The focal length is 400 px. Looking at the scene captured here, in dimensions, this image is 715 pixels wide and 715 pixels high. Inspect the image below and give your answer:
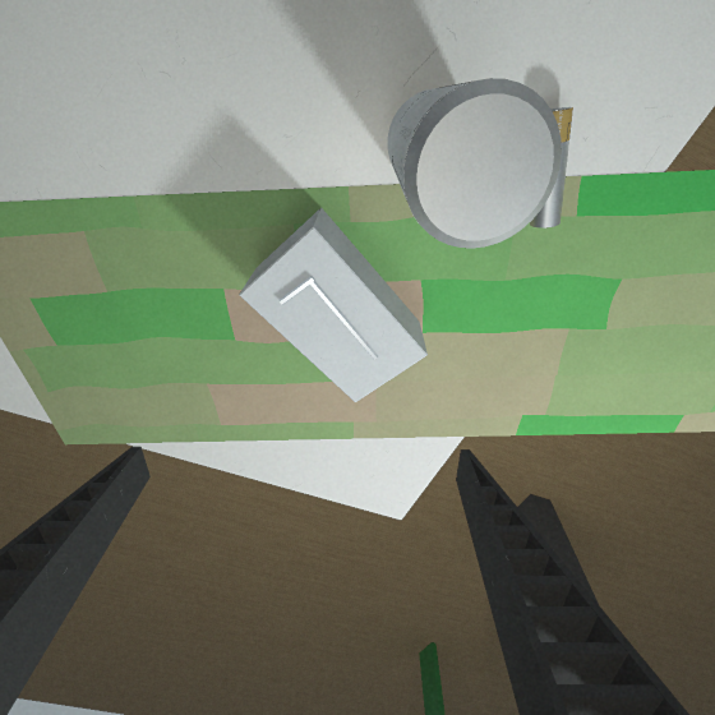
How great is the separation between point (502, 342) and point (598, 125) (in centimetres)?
15.5

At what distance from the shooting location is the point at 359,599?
221.4 cm

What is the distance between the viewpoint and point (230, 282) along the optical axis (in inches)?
11.80

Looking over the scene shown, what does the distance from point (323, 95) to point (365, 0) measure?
49mm

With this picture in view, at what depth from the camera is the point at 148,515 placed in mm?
1843

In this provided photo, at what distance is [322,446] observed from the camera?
0.39 m

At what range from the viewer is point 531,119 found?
0.412 ft

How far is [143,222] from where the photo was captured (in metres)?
0.28

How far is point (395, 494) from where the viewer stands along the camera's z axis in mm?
427

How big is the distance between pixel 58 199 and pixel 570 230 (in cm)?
34.8

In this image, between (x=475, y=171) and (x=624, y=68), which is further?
(x=624, y=68)

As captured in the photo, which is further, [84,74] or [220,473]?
[220,473]

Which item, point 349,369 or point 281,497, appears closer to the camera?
point 349,369

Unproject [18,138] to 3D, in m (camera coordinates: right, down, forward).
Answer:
(-0.213, -0.137, 0.251)

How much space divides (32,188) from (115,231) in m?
0.06

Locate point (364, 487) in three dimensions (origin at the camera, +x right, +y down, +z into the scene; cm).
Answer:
(0.7, 13.6, 42.1)

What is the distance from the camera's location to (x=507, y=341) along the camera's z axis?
1.059 feet
